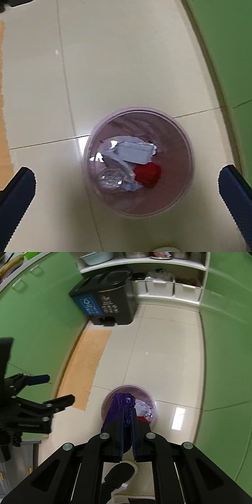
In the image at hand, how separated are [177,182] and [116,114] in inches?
7.42

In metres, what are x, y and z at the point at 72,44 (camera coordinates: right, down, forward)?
(-0.164, -0.247, 0.630)

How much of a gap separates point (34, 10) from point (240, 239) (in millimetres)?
1053

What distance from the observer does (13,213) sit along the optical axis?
8.6 cm

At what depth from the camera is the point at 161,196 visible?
1.475ft

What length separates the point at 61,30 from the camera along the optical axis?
2.074 feet

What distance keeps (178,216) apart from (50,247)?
0.372 meters

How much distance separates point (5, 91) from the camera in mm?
572

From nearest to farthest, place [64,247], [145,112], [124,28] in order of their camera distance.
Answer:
[145,112] < [64,247] < [124,28]

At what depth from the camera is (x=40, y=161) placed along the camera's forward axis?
1.835ft

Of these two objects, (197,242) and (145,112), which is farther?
(197,242)

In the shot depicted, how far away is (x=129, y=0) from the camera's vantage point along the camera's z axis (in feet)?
2.273

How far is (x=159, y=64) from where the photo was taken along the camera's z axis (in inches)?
26.14

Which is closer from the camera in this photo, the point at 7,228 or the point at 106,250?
the point at 7,228

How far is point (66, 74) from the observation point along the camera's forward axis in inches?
24.05

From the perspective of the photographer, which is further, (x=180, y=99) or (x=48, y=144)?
(x=180, y=99)

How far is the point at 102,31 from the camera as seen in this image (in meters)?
0.653

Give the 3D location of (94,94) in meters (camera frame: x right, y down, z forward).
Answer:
(-0.090, -0.087, 0.614)

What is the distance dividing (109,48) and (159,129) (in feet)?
1.073

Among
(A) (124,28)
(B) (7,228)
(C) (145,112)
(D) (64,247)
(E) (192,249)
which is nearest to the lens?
(B) (7,228)

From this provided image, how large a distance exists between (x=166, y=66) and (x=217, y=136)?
276mm

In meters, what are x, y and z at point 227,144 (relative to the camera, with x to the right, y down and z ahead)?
(0.326, 0.063, 0.657)

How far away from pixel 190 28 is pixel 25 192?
0.775 meters
